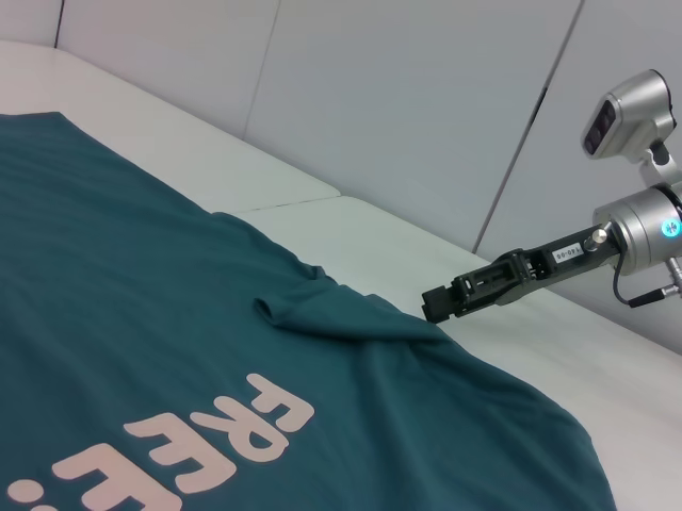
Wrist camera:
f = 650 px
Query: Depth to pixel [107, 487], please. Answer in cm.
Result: 27.7 centimeters
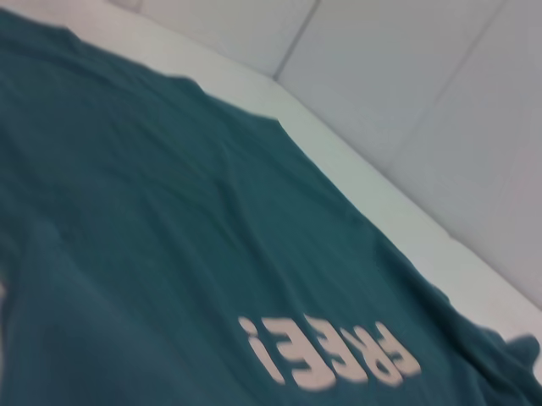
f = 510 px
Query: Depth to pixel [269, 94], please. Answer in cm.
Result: 105.4 centimeters
